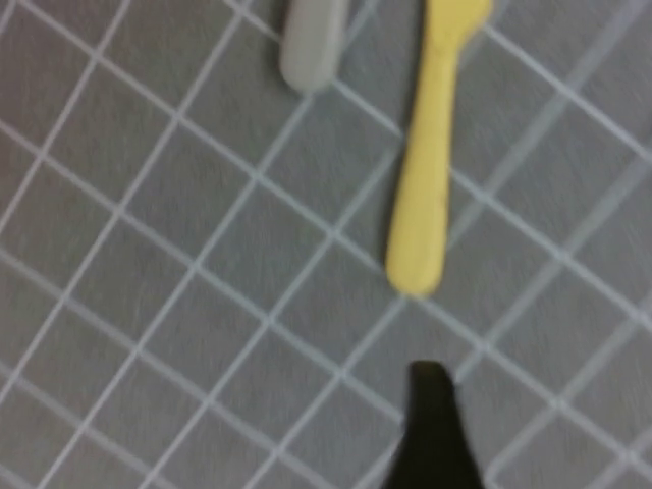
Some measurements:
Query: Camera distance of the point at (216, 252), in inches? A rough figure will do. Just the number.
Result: 11
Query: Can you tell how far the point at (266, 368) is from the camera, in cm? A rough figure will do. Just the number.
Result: 29
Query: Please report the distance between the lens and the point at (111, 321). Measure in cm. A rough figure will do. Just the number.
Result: 29
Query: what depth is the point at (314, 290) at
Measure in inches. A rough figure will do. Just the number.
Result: 11
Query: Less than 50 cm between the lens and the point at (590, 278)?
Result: Yep
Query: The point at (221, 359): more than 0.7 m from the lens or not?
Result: Nope
